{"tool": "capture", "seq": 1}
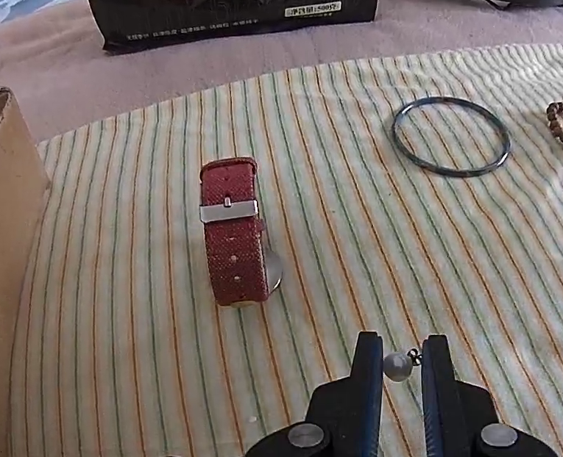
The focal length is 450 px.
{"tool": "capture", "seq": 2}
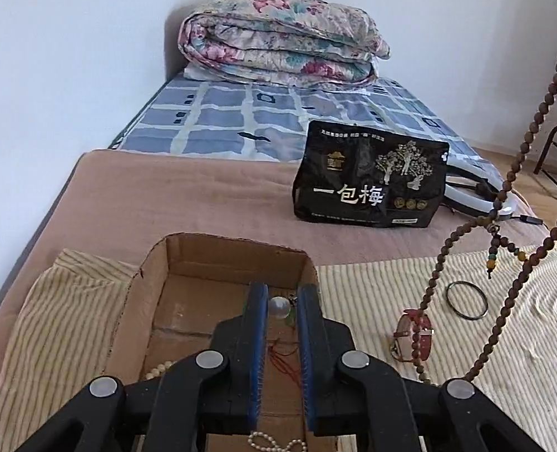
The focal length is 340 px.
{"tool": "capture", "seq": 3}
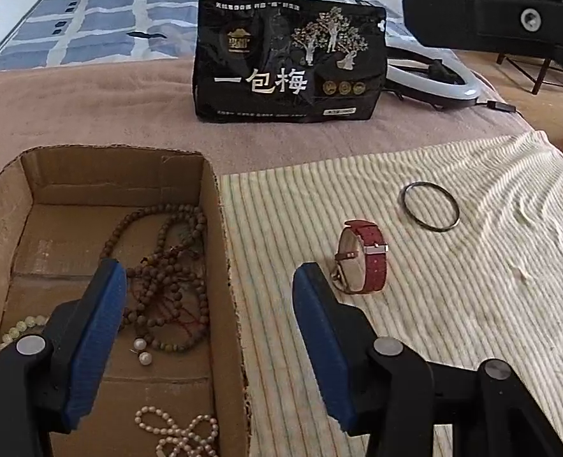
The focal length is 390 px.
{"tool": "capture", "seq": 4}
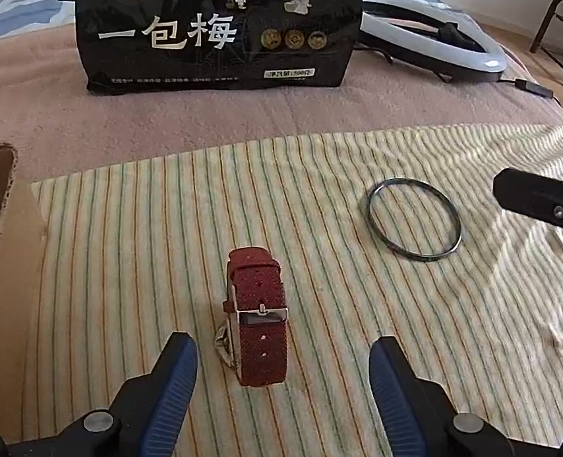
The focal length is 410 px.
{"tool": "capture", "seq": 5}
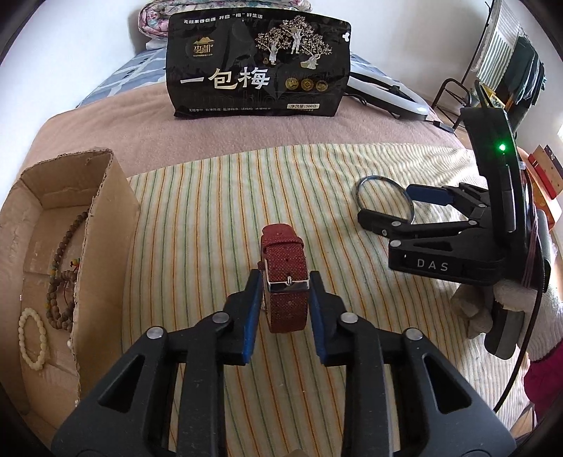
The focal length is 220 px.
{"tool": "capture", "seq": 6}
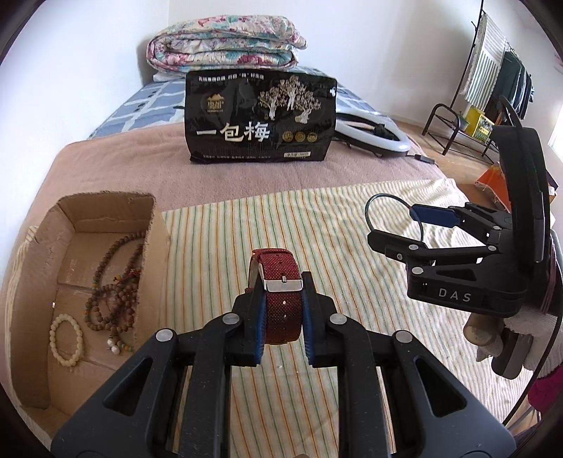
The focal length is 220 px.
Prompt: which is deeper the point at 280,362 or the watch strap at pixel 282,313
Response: The point at 280,362

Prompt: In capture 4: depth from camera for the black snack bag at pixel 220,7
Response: 28.9 cm

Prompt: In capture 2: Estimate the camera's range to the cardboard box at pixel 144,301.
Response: 31.7 cm

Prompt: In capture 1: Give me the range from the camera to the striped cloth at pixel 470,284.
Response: 18.1 cm

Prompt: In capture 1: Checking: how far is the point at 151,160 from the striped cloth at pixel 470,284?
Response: 17.9 cm

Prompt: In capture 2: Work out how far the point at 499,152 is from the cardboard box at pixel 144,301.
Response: 227.5 cm

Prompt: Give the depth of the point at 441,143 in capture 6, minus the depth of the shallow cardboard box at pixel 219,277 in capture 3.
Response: 122.8 cm

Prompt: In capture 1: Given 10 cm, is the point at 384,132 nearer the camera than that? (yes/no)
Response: No

